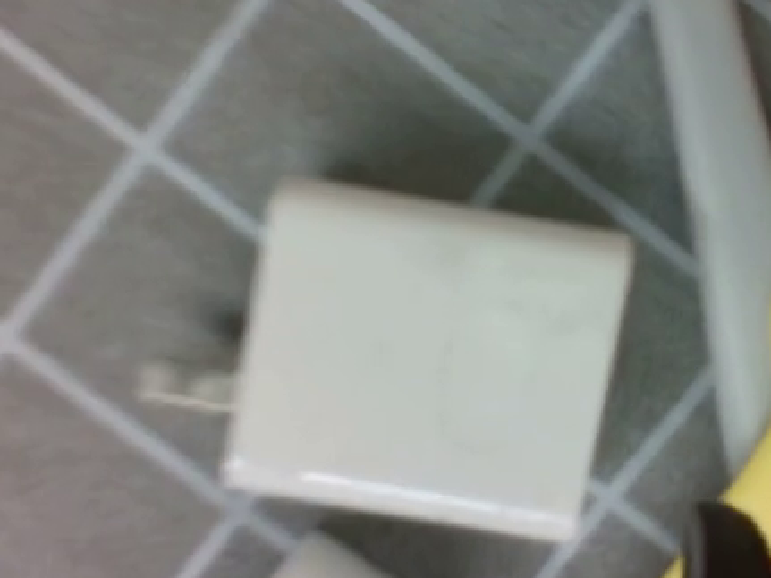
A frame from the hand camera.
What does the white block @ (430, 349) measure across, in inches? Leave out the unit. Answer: 2.1
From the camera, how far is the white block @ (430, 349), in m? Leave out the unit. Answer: 0.160
